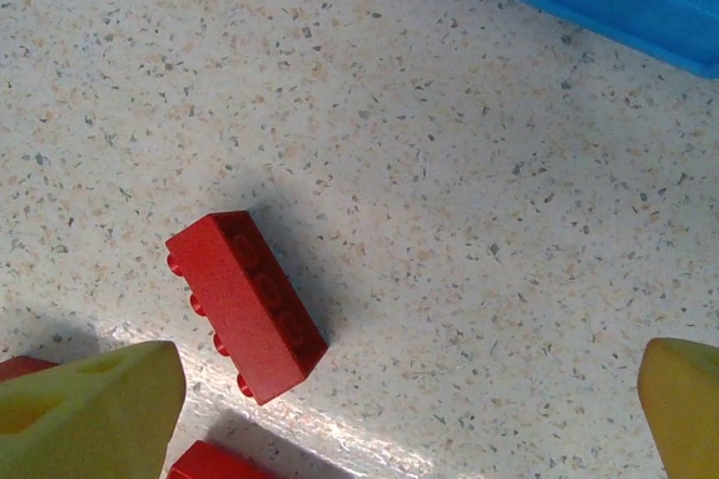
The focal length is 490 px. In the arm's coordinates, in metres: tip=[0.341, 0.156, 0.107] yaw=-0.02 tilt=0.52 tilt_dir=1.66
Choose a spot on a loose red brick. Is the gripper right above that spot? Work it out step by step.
Loose red brick: pixel (244, 305)
Going straight down, the gripper lands at: (424, 288)
Error right in the picture ≈ -0.058 m
Error up in the picture ≈ -0.001 m
Picture right, in the arm's axes = (cos(yaw), sin(yaw)) = (cos(-0.02), sin(-0.02)) = (1.000, -0.020)
Picture up, in the arm's axes = (-sin(yaw), cos(yaw)) = (0.020, 1.000)
Move = error right * picture right + error up * picture up = -0.058 * (1.000, -0.020) + (-0.001) * (0.020, 1.000) = (-0.058, 0.000) m
Goal = tip + move = (0.341, 0.156) + (-0.058, 0.000) = (0.283, 0.156) m
Distance to move = sqrt((-0.058)^2 + 0.000^2) = 0.058 m
Lined up (within 0.02 m)? 0.058 >= 0.02, so no
